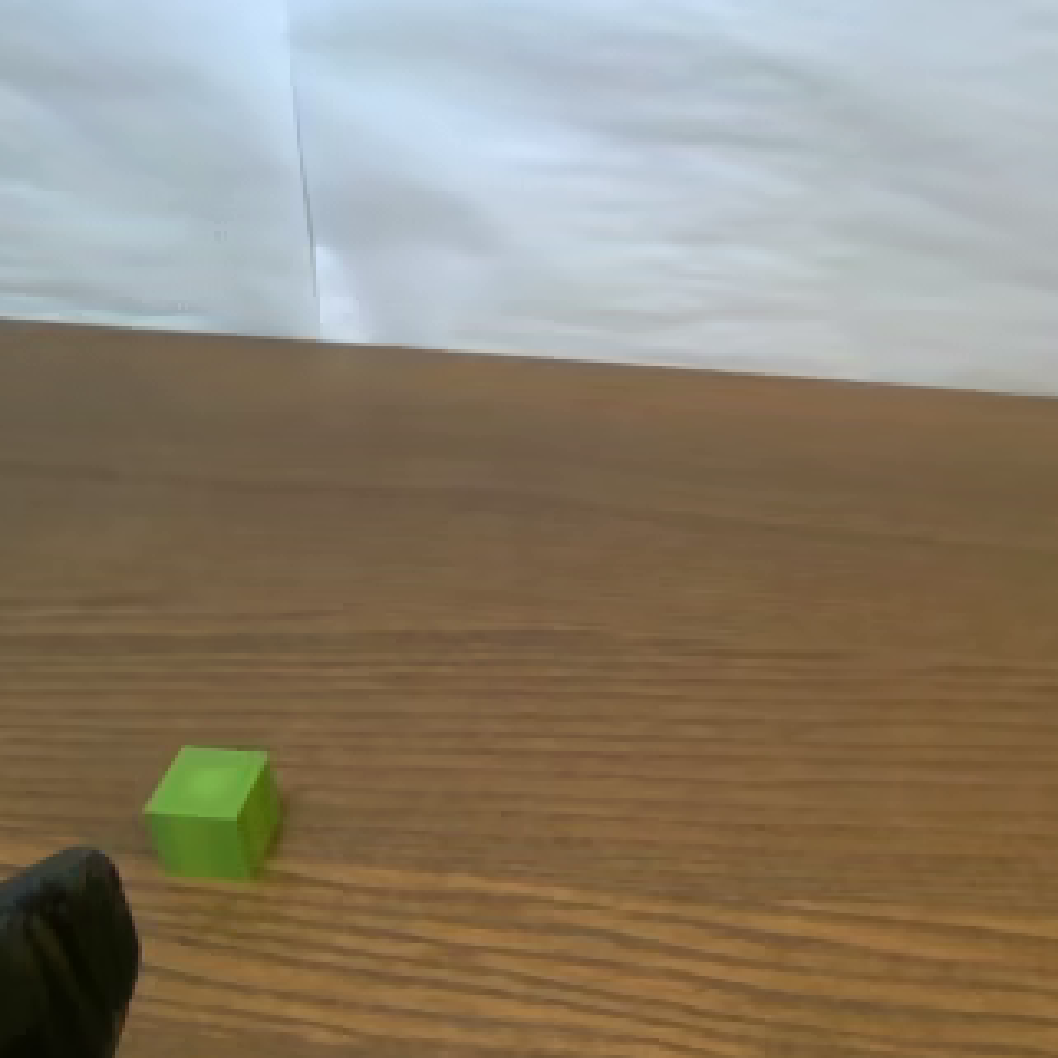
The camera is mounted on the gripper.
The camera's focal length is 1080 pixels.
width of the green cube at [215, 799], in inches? Around 1.4 in
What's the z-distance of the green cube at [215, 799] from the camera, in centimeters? Around 30.5 cm
